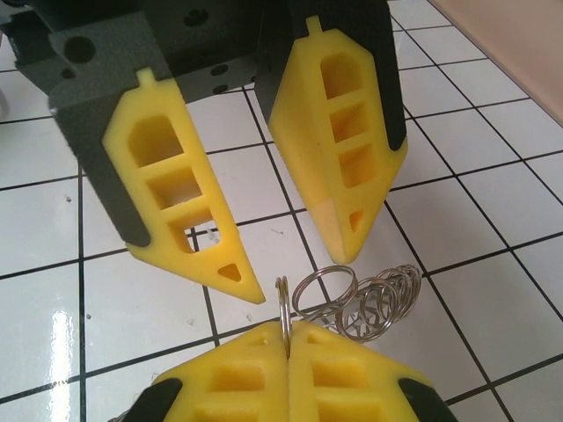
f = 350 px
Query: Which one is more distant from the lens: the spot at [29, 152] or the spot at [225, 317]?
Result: The spot at [29, 152].
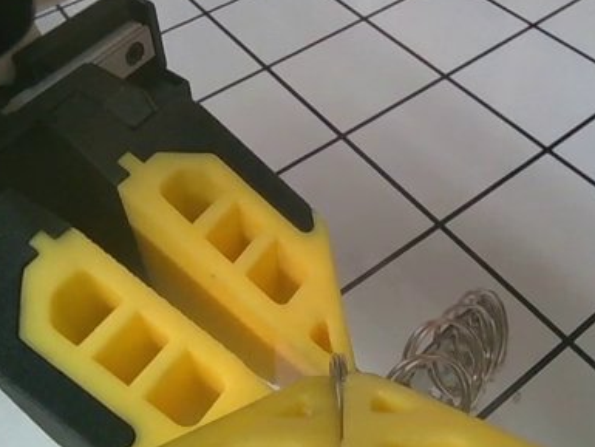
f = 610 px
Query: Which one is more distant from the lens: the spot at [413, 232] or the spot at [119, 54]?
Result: The spot at [413, 232].
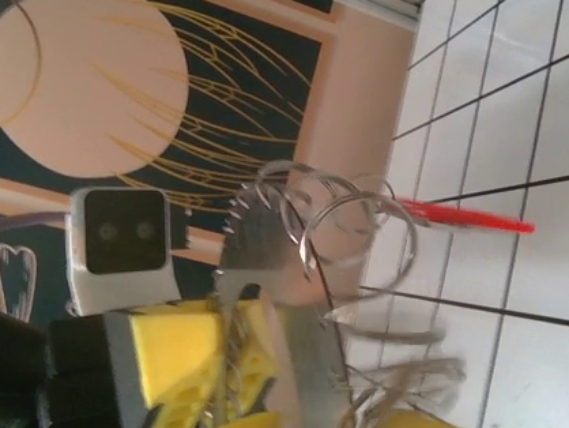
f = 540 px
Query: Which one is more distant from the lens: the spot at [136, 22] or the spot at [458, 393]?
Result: The spot at [136, 22].
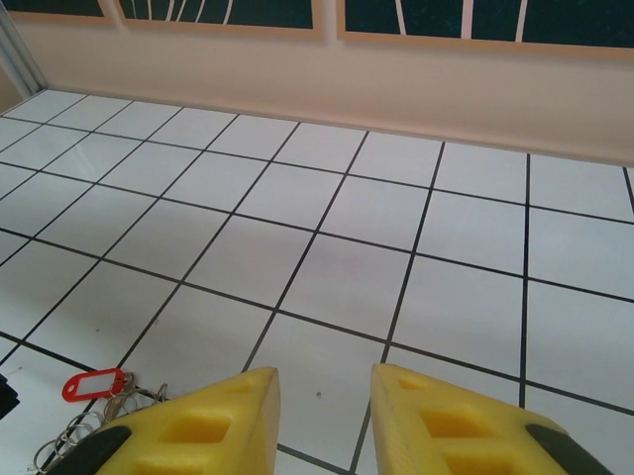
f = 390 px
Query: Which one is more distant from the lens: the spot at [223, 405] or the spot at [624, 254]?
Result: The spot at [624, 254].
